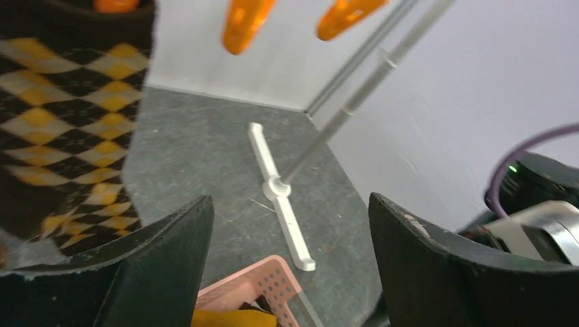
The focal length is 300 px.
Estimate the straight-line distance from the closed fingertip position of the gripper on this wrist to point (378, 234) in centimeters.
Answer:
4.5

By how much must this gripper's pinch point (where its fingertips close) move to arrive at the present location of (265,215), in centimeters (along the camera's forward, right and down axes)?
(44.6, -5.5, 8.5)

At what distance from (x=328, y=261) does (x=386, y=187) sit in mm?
336

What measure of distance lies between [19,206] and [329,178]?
27.16 inches

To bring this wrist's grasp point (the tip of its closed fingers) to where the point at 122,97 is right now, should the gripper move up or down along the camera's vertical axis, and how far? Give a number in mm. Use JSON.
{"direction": "up", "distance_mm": 61}

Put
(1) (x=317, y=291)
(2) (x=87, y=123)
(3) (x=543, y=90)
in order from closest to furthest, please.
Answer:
1. (2) (x=87, y=123)
2. (1) (x=317, y=291)
3. (3) (x=543, y=90)

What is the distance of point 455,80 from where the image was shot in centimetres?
74.2

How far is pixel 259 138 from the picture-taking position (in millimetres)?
708

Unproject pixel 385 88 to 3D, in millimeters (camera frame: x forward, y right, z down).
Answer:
(861, 267, -224)

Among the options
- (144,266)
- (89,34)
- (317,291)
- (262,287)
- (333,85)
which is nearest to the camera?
(144,266)

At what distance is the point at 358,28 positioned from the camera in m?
0.822

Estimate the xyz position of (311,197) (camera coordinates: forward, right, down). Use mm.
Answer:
(724, 41, 82)

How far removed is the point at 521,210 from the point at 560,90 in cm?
54.0

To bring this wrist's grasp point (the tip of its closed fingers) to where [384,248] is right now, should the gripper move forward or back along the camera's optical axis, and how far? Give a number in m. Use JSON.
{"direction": "back", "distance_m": 0.028}

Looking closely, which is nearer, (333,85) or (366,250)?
(366,250)

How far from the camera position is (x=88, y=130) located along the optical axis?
0.192 m

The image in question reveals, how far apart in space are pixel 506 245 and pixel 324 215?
1.691 feet

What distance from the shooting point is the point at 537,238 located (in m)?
0.193

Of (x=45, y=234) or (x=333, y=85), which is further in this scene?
(x=333, y=85)

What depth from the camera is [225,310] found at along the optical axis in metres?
0.424

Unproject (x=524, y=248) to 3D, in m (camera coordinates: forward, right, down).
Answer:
(0.196, 0.155, 0.057)

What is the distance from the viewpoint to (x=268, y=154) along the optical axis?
0.691 meters

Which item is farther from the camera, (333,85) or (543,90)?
(333,85)

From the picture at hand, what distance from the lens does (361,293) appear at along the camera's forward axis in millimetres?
625

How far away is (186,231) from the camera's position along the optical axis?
0.356 feet

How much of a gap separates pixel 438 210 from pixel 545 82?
366 mm

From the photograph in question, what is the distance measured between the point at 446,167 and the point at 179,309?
78.6 centimetres
